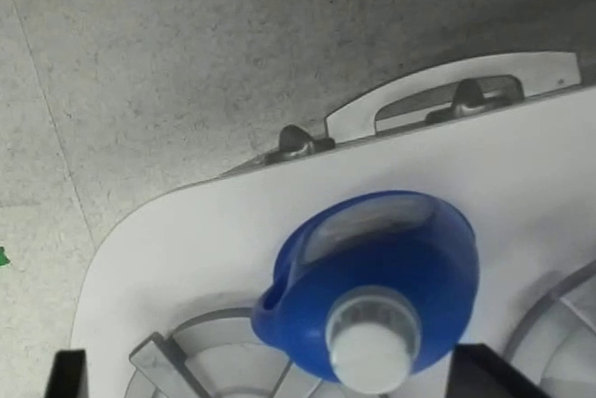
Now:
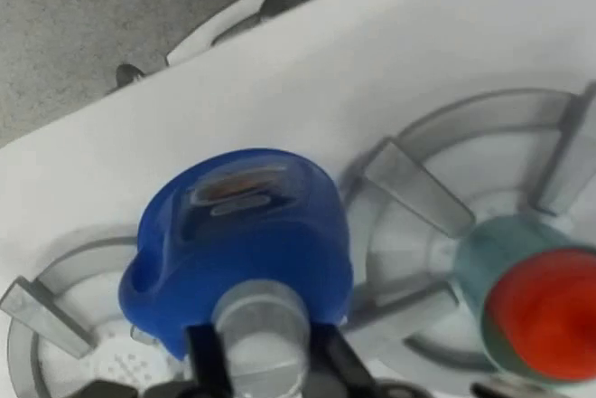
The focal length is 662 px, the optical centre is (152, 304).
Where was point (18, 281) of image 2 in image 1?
[153, 338]
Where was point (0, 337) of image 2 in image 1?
[118, 382]
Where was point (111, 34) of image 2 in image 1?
[240, 69]
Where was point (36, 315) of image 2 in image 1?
[165, 375]
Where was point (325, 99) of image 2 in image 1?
[524, 208]
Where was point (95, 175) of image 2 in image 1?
[251, 241]
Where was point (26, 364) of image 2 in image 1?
out of view
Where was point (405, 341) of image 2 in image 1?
out of view
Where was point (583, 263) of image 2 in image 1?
out of view
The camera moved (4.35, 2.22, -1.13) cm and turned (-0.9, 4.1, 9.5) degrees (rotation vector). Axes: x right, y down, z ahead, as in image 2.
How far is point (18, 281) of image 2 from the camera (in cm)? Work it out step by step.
Match in image 1: (153, 338)
Lens distortion: small
Corrected for the turn = (153, 338) rotated by (0.9, -4.1, -9.5) degrees = (111, 331)
Shift in x = 111 − 18 = 93 px
Pixels from centre = 111 − 152 = -41 px
Depth = (focal length × move right − pixels from centre × move ahead) ÷ shift = (662 × 4.35 − (-41) × (-1.13)) ÷ 93 = (2879.7 − 46.33) ÷ 93 = 2833.37 ÷ 93 = 30.5 cm
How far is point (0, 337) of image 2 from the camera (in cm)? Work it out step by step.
Match in image 1: (118, 382)
Lens distortion: small
Corrected for the turn = (118, 382) rotated by (0.9, -4.1, -9.5) degrees = (83, 380)
Shift in x = 83 − 0 = 83 px
Pixels from centre = 83 − 152 = -69 px
Depth = (focal length × move right − pixels from centre × move ahead) ÷ shift = (662 × 4.35 − (-69) × (-1.13)) ÷ 83 = (2879.7 − 77.97) ÷ 83 = 2801.73 ÷ 83 = 33.8 cm
